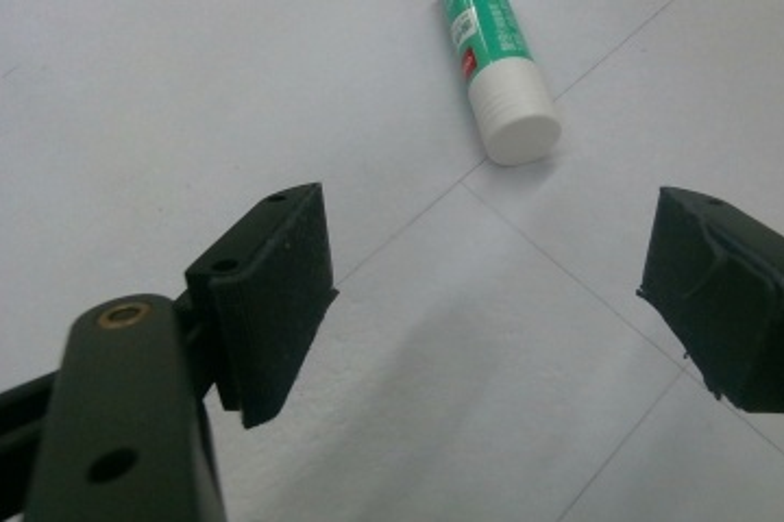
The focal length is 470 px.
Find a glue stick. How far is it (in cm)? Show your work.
Location: (512, 107)
Opposite edges: (469, 87), (535, 65)
Size in pixels = sqrt((535 - 469)**2 + (87 - 65)**2) = 70 px
Real size ~ 2.3 cm
Distance = focal length * real size / size in pixels = 470 * 2.3 / 70 = 15.4 cm
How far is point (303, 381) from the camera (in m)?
0.140
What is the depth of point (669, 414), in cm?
13.1
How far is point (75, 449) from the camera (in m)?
0.050
